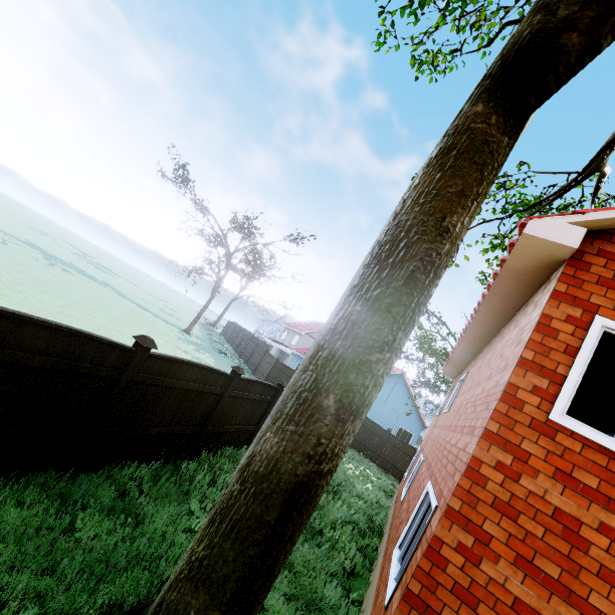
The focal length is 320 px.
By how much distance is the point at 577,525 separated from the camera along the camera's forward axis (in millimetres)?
3431

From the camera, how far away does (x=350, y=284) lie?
8.27ft

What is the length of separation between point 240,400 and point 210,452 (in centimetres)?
158

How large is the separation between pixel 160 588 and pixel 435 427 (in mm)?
9974

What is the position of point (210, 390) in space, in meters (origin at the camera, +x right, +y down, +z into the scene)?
(-2.20, 1.88, 7.27)

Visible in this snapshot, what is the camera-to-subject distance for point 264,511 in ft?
7.02

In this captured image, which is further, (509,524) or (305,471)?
(509,524)

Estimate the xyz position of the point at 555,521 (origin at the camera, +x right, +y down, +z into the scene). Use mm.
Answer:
(2639, 2277, 3491)

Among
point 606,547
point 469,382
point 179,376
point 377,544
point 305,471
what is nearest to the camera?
point 305,471

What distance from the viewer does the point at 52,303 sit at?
13.5 metres

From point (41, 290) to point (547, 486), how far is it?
18423mm

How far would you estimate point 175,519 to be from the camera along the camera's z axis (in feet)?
17.9

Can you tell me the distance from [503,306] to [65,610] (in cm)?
776

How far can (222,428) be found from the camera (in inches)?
336

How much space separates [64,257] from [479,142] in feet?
121

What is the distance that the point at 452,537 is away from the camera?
370 cm

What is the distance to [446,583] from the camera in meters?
3.58

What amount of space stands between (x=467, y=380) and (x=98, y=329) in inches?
571

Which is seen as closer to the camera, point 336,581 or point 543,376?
point 543,376

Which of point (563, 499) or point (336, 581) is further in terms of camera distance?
point (336, 581)

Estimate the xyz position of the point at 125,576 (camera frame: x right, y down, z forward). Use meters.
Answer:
(-2.20, 3.24, 3.86)

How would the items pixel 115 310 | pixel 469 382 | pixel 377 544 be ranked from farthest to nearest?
pixel 115 310 → pixel 377 544 → pixel 469 382

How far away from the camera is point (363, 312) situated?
228 cm
